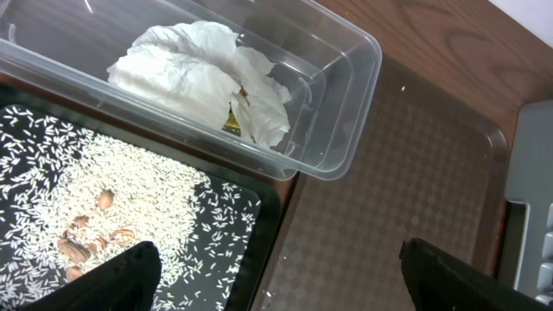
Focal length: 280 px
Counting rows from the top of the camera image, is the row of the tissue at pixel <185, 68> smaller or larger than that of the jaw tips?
smaller
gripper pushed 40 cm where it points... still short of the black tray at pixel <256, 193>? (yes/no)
no
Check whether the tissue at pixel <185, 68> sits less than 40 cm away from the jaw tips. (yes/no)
yes
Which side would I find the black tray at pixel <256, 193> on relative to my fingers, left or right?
left
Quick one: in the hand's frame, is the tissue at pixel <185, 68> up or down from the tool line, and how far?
up by 3.7 cm
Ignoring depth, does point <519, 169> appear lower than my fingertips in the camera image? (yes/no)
no
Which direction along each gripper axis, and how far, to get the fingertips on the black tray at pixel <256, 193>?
left by 2.4 cm, down by 9.5 cm, forward by 18.0 cm
